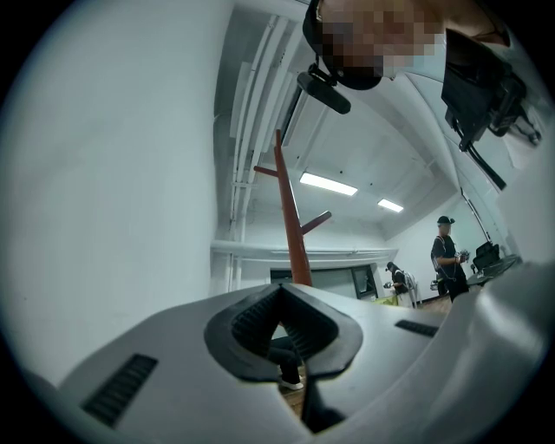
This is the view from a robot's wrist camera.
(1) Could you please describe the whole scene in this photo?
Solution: This is a wide, fisheye view from a gripper inside a bright room with white walls and exposed pipes along the ceiling. A reddish-brown post with short pegs rises in the middle, and a person wearing headgear leans in at the top with their face blurred. Other people in dark caps are standing in the background on the right.
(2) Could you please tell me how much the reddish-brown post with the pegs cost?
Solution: I'm sorry, but its price can't be told from the photo.
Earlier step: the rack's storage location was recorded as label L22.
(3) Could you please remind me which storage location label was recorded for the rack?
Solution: The recorded storage location label was L22.
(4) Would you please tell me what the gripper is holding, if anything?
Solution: Nothing that I can see.
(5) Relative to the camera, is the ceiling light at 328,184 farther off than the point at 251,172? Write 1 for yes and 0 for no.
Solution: 1
